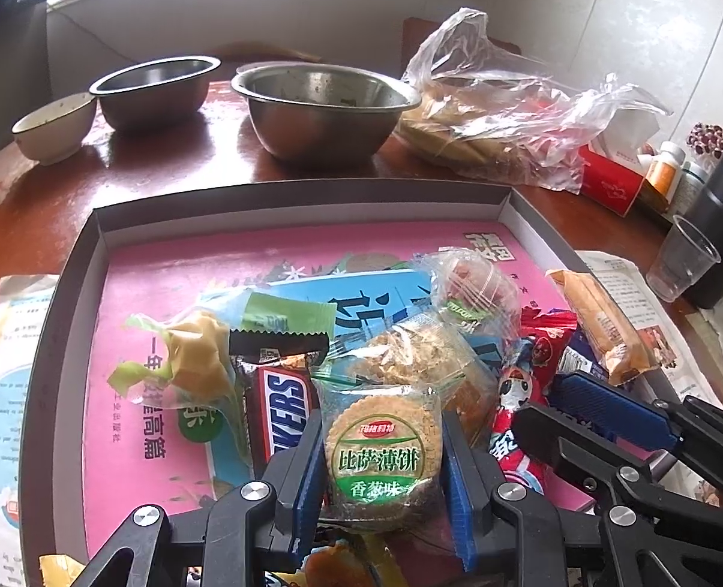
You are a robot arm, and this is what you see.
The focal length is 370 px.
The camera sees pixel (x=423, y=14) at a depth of 103.0 cm.
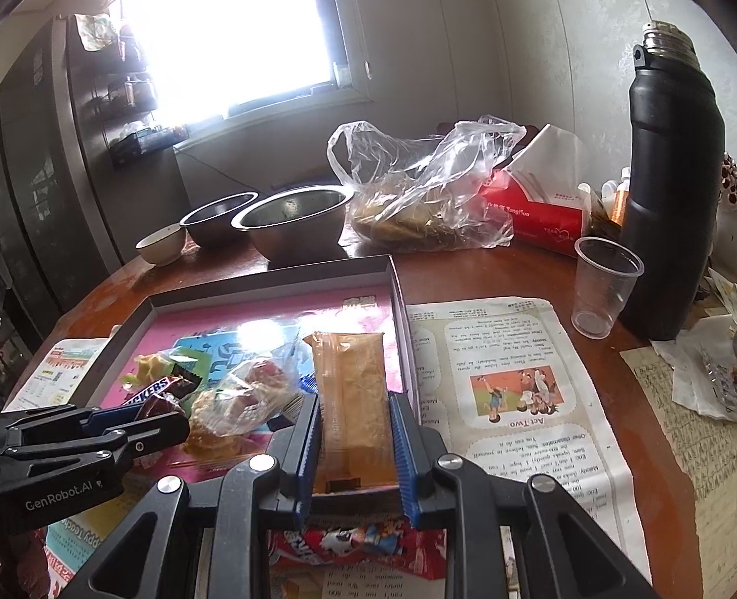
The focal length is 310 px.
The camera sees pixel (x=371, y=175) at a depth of 39.6 cm.
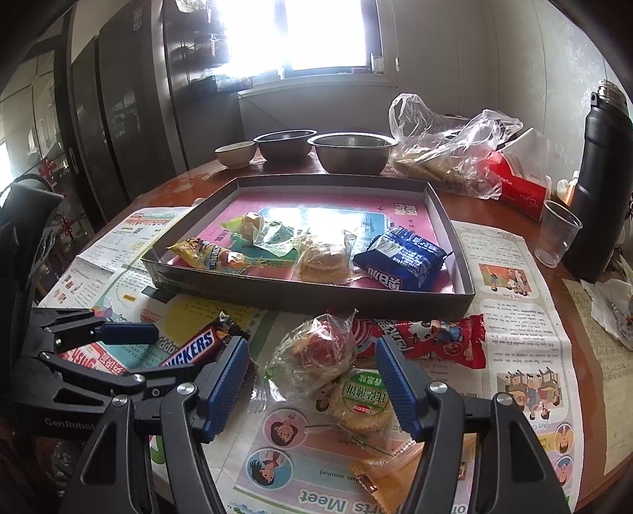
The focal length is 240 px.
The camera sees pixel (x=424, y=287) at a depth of 17.8 cm.
